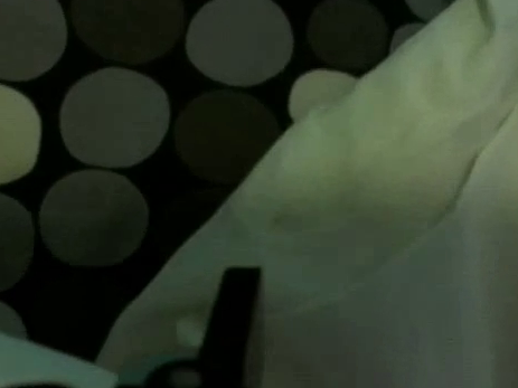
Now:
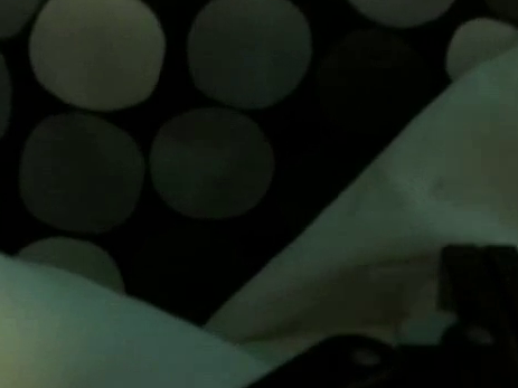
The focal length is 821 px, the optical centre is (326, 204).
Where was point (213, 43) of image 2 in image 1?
[81, 117]
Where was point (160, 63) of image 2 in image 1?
[38, 139]
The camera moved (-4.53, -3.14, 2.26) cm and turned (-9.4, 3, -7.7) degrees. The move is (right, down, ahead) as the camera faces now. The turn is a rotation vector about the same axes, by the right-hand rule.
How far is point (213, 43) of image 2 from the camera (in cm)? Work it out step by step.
Match in image 1: (81, 117)
Lens distortion: small
With the camera's turn undone = (81, 117) rotated by (9.4, -3, 7.7) degrees = (48, -63)
Shift in x = 48 - 213 = -165 px
Pixels from centre = 48 - 326 = -278 px
Depth = (focal length · move right - pixels from centre · move ahead) / shift = (821 · (-4.53) - (-278) · 2.26) / (-165) = (-3719.13 - (-628.28)) / (-165) = -3090.85 / (-165) = 18.7 cm
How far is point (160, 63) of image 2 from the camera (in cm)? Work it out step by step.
Match in image 1: (38, 139)
Lens distortion: small
With the camera's turn undone = (38, 139) rotated by (9.4, -3, 7.7) degrees = (0, -46)
Shift in x = 0 - 160 = -160 px
Pixels from centre = 0 - 326 = -326 px
Depth = (focal length · move right - pixels from centre · move ahead) / shift = (821 · (-4.53) - (-326) · 2.26) / (-160) = (-3719.13 - (-736.76)) / (-160) = -2982.37 / (-160) = 18.6 cm
